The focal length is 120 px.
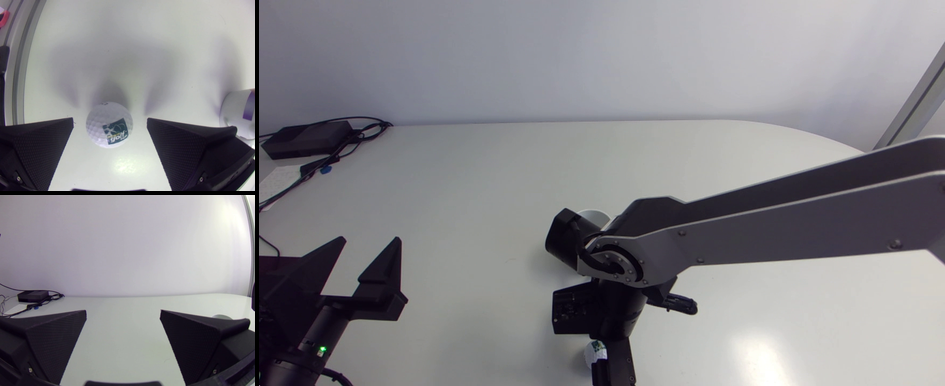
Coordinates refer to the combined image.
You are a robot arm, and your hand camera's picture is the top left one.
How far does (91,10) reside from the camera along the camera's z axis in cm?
12.7

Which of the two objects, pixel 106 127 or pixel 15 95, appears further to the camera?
pixel 15 95

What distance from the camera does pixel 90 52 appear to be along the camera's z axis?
0.129 m

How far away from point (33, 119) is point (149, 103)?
0.156m

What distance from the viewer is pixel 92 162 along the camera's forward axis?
13.3 cm

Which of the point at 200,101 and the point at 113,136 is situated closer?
the point at 113,136

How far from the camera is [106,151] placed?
13.3 centimetres

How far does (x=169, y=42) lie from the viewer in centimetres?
13.1

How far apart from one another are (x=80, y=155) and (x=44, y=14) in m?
0.216

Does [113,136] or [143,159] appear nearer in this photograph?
[113,136]

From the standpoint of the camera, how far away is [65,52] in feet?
0.419

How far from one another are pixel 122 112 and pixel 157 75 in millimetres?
62

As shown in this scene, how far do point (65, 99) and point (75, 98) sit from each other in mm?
14

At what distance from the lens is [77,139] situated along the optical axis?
5.17 inches

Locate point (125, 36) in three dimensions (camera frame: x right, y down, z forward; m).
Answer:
(-0.001, -0.068, 0.129)

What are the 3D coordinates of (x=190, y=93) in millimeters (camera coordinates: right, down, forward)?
(77, -1, 134)

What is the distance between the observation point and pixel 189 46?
5.19 inches
